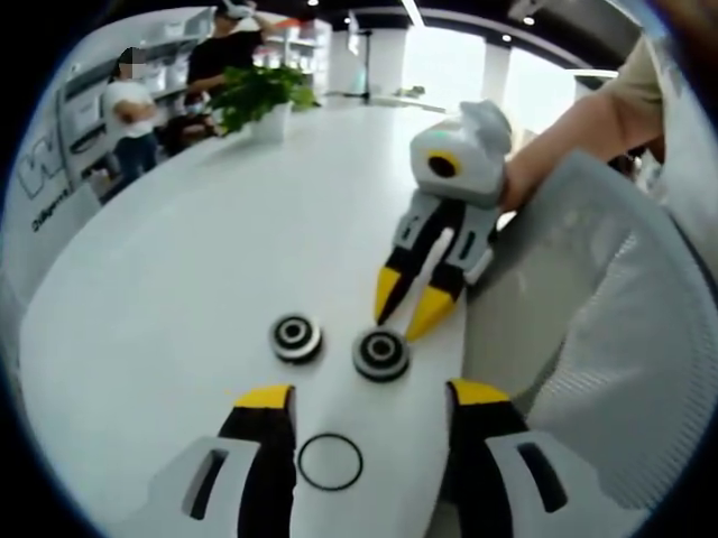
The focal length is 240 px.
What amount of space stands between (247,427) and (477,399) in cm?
9.1

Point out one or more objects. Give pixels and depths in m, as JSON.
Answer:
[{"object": "potted plant", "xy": [259, 94], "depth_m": 0.490}]

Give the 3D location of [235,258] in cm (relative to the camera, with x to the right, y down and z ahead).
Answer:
(-16.2, -2.3, 26.2)

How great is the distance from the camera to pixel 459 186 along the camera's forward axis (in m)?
0.17

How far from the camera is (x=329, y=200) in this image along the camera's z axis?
357 mm

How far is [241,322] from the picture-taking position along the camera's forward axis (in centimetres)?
20.1

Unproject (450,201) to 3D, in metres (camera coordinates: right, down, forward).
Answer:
(0.075, -0.068, 0.198)

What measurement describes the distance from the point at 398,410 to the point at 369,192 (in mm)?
327

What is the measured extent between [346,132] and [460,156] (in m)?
0.71

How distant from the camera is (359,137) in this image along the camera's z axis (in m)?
0.66

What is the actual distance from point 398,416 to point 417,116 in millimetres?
1451

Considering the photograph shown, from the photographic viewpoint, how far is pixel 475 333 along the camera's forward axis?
9.22 inches

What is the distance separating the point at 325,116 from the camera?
104.3 cm

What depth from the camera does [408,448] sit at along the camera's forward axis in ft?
0.44

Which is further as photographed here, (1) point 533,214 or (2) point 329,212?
(2) point 329,212

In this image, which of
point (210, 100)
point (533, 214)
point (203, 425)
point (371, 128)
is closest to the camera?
point (203, 425)

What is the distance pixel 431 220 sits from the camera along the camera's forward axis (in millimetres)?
204

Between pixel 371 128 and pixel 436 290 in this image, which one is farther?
pixel 371 128
